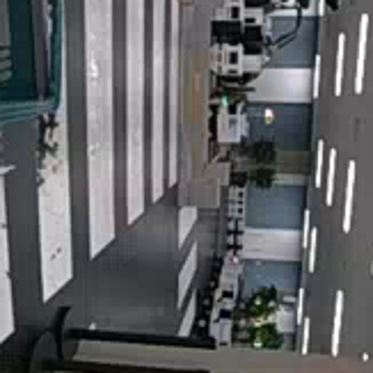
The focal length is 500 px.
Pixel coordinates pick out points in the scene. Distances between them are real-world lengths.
**Question:** Quick check: how far is the spot at (204, 85) from the spot at (273, 358)?
**Answer:** 4.99 m

**Question:** what is distance of the spot at (255, 159) to the camera
**Answer:** 12.42 m

**Question:** What's the as-the-crow-flies distance from the spot at (122, 69) to the spot at (131, 206)?
**Answer:** 1.15 m

**Question:** Can you tell how far the spot at (131, 206) is from the camera?
**Answer:** 4.26 m

**Question:** Figure out whether the spot at (122, 69) or the spot at (353, 351) is nearer the camera.
**Answer:** The spot at (122, 69)

**Question:** Check whether the spot at (204, 85) lies at a greater depth than the spot at (273, 358).
**Answer:** Yes

**Question:** What's the camera depth reading for the spot at (108, 328)?
**Answer:** 3.73 m

